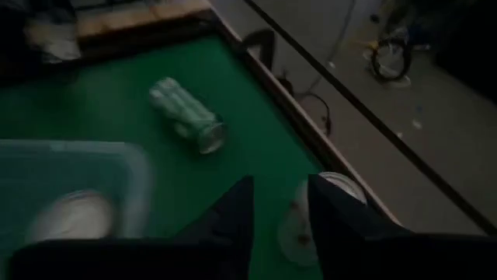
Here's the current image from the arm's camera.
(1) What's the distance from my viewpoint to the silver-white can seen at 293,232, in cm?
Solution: The image puts the silver-white can seen at 293,232 at a depth of 25.0 cm.
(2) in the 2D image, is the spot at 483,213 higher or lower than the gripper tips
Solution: The spot at 483,213 is lower in the 2D image.
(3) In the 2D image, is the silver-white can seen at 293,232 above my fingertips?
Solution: No.
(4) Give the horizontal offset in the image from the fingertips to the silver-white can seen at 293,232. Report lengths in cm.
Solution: The side-to-side move that centers the gripper on the silver-white can seen at 293,232 is 3.3 cm right.
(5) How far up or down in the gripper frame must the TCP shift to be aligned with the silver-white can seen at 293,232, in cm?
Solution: The vertical component of the silver-white can seen at 293,232's offset from the gripper axis, in the wrist image, is 11.7 cm down.
